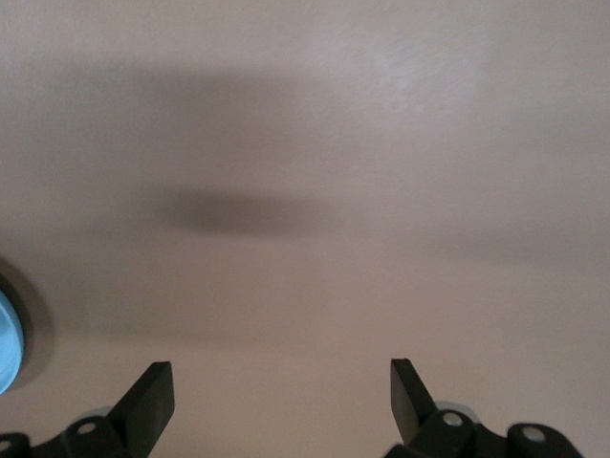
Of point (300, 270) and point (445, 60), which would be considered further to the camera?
point (300, 270)

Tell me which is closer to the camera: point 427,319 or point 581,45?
point 581,45

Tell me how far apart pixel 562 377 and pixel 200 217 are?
42.9 centimetres

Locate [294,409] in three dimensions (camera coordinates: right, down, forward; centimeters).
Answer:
(-1.2, 21.0, 42.8)

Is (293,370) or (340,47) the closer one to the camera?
(340,47)

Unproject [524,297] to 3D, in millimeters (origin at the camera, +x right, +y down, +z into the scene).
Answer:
(223, 70, 372)

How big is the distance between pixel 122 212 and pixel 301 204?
0.17 m

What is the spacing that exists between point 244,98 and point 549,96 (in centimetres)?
25.2

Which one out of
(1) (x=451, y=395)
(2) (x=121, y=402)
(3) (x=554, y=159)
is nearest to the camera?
(2) (x=121, y=402)

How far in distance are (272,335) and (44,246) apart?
24.1 centimetres

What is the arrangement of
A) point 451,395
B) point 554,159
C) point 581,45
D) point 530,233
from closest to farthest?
point 581,45
point 554,159
point 530,233
point 451,395

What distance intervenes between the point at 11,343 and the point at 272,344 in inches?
10.27

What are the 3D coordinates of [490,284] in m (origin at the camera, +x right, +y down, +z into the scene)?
(0.186, 0.056, 0.367)

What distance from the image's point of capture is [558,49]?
289 mm

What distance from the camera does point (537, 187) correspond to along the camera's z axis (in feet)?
1.08

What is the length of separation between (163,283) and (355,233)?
197mm

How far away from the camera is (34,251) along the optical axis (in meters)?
0.36

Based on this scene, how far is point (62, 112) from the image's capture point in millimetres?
311

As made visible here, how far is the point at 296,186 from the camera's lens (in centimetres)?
33.4

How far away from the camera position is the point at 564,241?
0.35 m

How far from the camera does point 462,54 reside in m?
0.29

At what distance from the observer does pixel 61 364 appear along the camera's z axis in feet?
1.34

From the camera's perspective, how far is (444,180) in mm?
330
